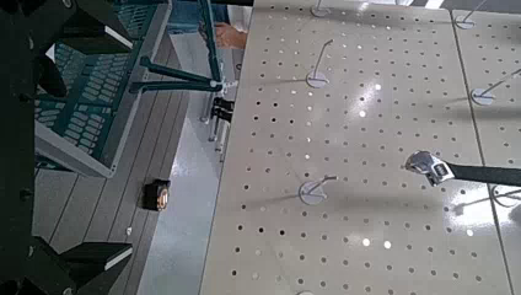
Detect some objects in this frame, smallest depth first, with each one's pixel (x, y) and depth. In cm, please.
1. green plastic basket: [96, 85]; 35.7 cm
2. green metal frame: [191, 81]; 36.2 cm
3. white pegboard: [317, 196]; 38.5 cm
4. metal pegboard hook: [312, 193]; 38.6 cm
5. metal pegboard hook: [481, 96]; 45.2 cm
6. metal pegboard hook: [315, 79]; 46.4 cm
7. white pegboard: [490, 51]; 49.3 cm
8. metal pegboard hook: [463, 22]; 52.2 cm

